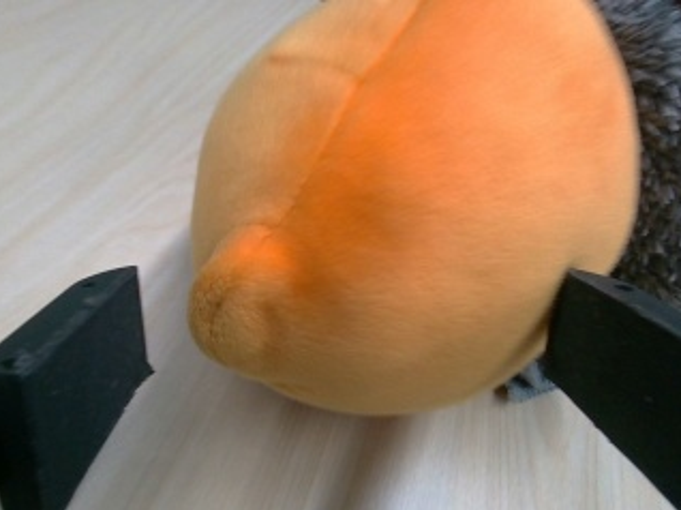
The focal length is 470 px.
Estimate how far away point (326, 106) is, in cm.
8.1
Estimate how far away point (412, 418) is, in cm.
16.2
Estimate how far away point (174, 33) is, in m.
0.333
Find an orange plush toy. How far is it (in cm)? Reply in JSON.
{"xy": [418, 193], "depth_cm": 7.7}
